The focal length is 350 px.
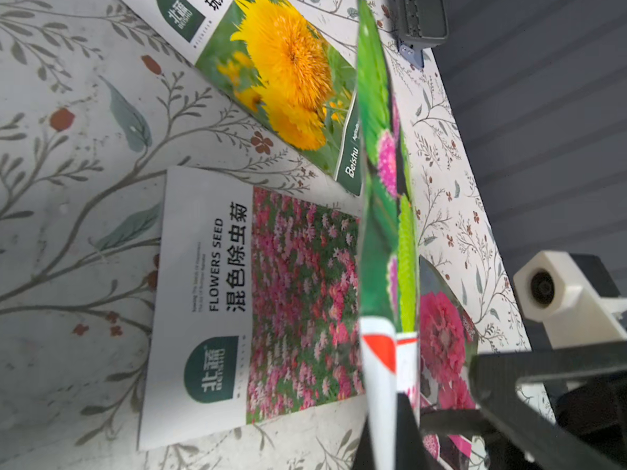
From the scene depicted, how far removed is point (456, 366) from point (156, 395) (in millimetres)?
245

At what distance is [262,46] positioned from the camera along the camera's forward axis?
239 mm

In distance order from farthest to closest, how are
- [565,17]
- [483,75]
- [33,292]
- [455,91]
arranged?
[455,91]
[483,75]
[565,17]
[33,292]

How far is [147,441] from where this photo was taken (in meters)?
0.151

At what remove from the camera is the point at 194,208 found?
181mm

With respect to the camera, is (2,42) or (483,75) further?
(483,75)

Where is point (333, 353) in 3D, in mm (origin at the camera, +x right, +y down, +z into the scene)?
(14, 66, 218)

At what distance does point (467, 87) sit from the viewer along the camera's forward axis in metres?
0.500

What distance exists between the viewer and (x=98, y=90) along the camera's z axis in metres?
0.170

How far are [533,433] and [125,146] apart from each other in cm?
18.9

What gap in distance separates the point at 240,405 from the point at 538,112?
0.489 m

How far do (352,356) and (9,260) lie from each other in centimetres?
16.5

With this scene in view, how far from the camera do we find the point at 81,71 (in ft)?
0.551

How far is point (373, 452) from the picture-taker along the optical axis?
0.244ft

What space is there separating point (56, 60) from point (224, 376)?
14.2cm

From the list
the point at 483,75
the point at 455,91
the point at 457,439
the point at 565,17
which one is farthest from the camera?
the point at 455,91

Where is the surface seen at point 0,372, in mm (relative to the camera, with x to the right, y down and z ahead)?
(-93, 39, 133)

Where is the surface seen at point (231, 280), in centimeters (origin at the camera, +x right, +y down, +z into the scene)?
(-3.8, 2.0, 18.7)

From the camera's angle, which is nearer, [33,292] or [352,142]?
[33,292]

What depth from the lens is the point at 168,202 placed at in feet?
0.575

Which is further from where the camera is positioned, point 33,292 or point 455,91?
point 455,91

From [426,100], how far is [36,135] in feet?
1.199

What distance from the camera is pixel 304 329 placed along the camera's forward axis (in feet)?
0.678
